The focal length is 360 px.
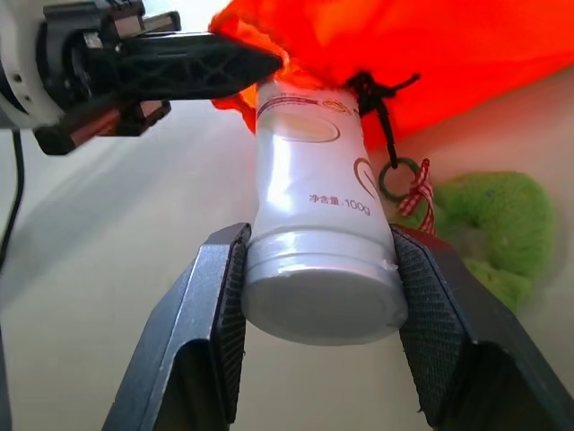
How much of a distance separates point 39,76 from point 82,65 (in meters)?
0.02

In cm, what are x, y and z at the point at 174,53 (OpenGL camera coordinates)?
(-4.7, 7.1, -15.4)

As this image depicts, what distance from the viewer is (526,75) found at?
0.18 m

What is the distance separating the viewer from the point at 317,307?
0.271 ft

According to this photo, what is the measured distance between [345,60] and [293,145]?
0.06 meters

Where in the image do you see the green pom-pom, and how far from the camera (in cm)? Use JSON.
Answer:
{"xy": [490, 224], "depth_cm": 15.1}

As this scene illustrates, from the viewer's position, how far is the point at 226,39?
0.15m

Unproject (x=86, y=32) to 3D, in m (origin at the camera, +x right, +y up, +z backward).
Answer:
(-0.088, 0.082, -0.156)

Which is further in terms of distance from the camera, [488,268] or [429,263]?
[488,268]

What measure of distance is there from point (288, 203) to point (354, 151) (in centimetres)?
4.3

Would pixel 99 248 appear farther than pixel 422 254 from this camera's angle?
Yes

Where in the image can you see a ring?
(395,177)

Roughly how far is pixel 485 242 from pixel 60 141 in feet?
0.60

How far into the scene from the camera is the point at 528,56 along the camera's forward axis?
16.9 cm

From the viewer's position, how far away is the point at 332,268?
0.245 ft

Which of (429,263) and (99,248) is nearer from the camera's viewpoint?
(429,263)

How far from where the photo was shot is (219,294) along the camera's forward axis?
0.07 m

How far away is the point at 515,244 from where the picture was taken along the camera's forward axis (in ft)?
0.46

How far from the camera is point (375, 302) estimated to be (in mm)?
80
